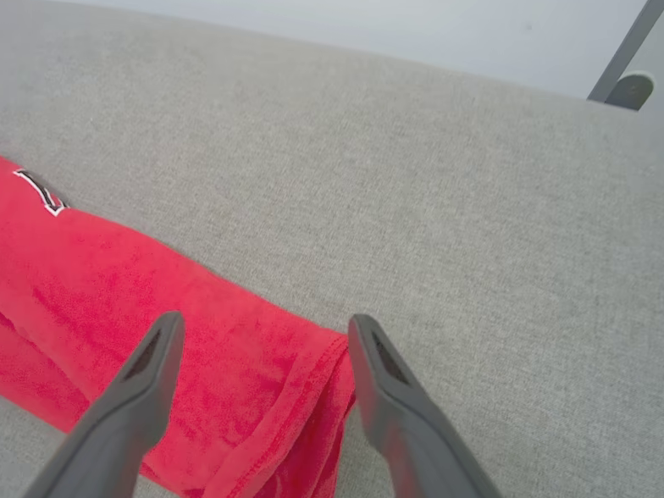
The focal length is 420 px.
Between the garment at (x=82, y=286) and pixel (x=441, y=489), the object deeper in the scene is the garment at (x=82, y=286).
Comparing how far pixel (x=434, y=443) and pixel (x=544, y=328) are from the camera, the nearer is pixel (x=434, y=443).
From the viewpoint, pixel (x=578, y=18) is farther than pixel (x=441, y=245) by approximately 25 centimetres.
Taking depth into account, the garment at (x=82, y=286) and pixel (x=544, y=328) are 27 centimetres apart.
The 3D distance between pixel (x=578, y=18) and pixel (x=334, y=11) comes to 29 centimetres.
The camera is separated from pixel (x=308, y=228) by 28 centimetres.
